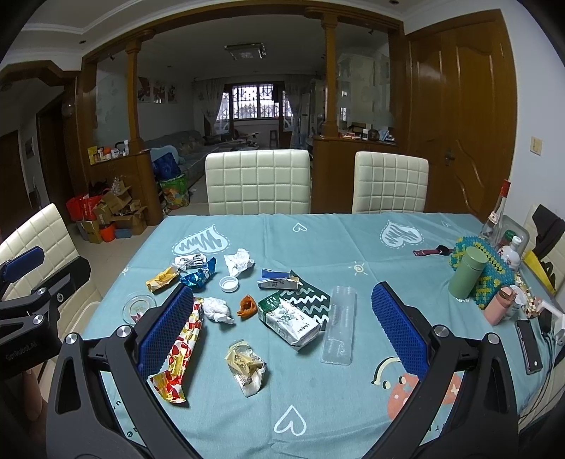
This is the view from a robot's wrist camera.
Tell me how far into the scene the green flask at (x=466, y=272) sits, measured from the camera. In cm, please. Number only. 34.7
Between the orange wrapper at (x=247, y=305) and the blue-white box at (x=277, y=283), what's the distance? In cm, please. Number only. 7.8
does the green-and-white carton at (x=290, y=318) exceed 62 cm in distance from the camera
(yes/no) No.
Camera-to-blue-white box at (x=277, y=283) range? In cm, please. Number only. 43.2
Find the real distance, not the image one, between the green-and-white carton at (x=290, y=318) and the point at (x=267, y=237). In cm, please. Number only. 31.2
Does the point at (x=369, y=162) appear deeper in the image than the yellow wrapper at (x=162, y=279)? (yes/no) Yes.
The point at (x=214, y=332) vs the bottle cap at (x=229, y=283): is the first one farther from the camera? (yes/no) No.
